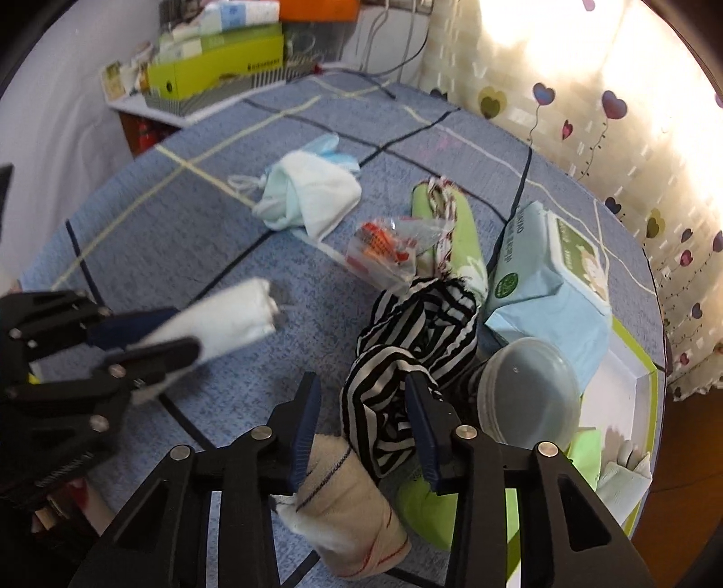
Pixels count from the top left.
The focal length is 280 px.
How far off is pixel (343, 448) from whoever took this picture (centimetres)?
11.9 centimeters
From where this photo was taken, how far away is pixel (279, 358) (centimetres)?
16.5 centimeters
Range to pixel (335, 163) (centimetres)?
22.6 centimeters
Distance from camera to pixel (246, 286): does it exceed 7 centimeters?
yes
